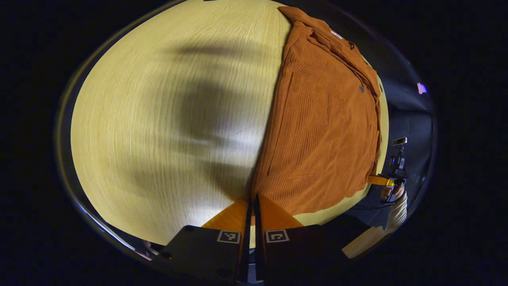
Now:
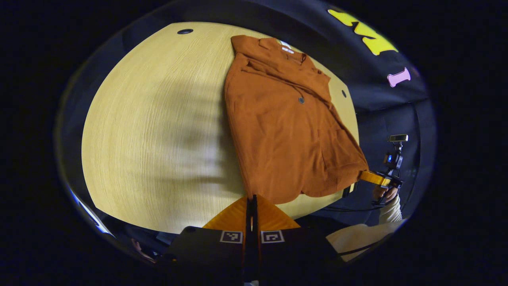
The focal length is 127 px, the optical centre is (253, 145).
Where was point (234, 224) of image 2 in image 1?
on the gripper
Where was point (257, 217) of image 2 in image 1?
on the gripper
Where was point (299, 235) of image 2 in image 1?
on the gripper
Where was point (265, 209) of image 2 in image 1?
on the gripper
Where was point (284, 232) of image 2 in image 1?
on the gripper
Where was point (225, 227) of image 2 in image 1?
on the gripper
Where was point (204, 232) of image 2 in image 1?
on the gripper
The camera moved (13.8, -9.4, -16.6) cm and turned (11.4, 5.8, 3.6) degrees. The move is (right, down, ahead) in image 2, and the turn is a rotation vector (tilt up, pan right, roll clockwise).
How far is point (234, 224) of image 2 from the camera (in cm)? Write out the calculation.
Same point in image 1: it moves with the camera, so can't triangulate
Estimated depth ≈ 8.3 cm
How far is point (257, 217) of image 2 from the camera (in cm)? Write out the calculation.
Same point in image 1: it moves with the camera, so can't triangulate
Estimated depth ≈ 9.4 cm
